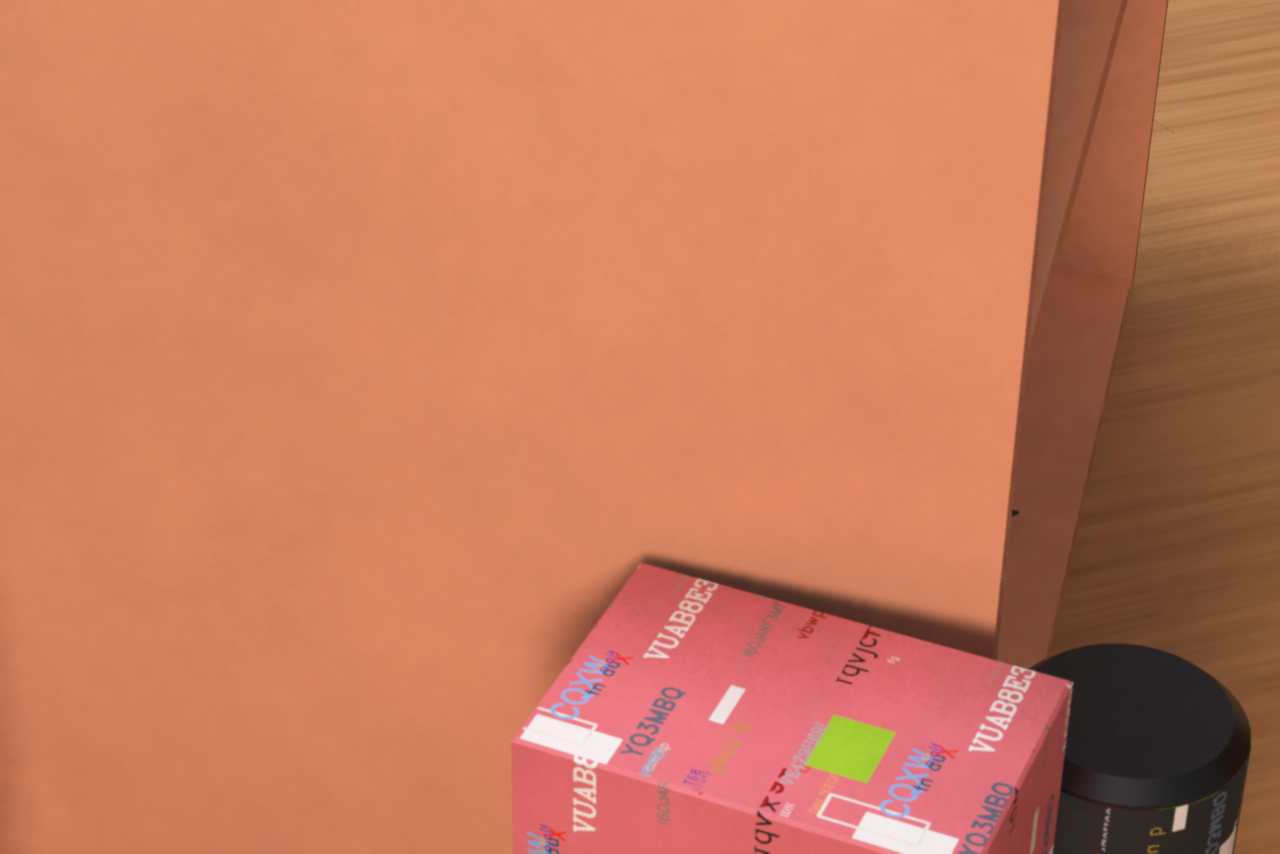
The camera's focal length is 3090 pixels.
I need the actual distance from pixel (36, 679) to pixel (355, 419), not the on-screen one. Answer in inches. Return JSON.
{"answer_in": 5}
Relative to the camera, is pixel (1125, 272) farther off than pixel (1063, 81)? Return JSON.
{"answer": true}
how far away is pixel (1153, 807) from the camera in this shot
Answer in inches. Return JSON.
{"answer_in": 25}
From where this photo was taken, how far away is pixel (355, 419) in inches? Return JSON.
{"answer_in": 26}
How much more remote from the camera is pixel (1256, 778) than pixel (275, 563) in inches? Return JSON.
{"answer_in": 6}
Let me know the depth of pixel (36, 679). Answer in inches. Return JSON.
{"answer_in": 29}
